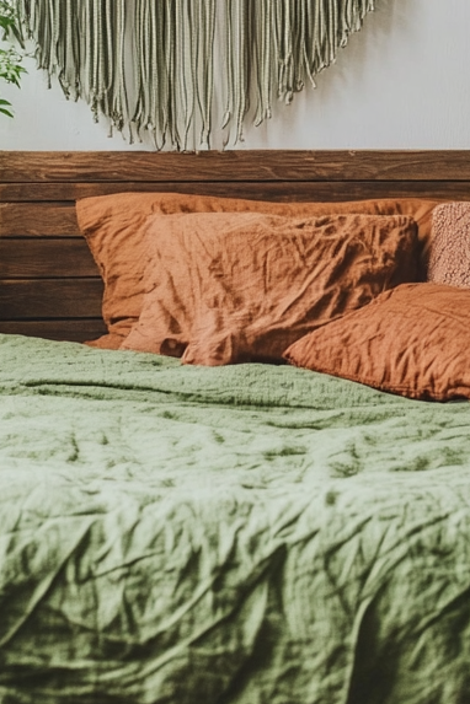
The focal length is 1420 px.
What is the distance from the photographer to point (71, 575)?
1679mm

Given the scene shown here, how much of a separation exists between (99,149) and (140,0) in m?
0.33

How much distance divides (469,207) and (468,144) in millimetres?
321

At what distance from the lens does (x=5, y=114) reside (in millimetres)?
2988

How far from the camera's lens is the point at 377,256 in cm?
270

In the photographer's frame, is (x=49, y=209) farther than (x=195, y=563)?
Yes

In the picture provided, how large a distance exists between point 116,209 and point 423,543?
1.35 metres

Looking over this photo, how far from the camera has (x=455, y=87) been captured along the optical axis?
3060mm

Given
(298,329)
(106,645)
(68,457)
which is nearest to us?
(106,645)

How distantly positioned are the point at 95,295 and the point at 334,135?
62 centimetres

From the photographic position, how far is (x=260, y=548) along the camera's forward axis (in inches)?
66.9

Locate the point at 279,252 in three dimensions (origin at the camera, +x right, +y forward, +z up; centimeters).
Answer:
(8, 265, 19)

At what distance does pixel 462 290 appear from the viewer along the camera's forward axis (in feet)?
8.59

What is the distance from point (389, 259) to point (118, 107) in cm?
70

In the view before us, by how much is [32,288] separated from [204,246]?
505 mm

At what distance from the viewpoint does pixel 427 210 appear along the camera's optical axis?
2.90 metres

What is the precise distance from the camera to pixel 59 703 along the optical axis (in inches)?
65.8

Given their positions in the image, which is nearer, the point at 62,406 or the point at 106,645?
the point at 106,645

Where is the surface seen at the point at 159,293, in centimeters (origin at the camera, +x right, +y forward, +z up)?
(-14, 268, 11)

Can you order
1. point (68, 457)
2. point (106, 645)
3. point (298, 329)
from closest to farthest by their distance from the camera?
point (106, 645)
point (68, 457)
point (298, 329)

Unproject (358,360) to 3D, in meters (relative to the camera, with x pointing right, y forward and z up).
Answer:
(0.21, 2.47, -0.01)

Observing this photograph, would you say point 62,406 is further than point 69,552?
Yes

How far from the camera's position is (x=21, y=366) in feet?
8.20
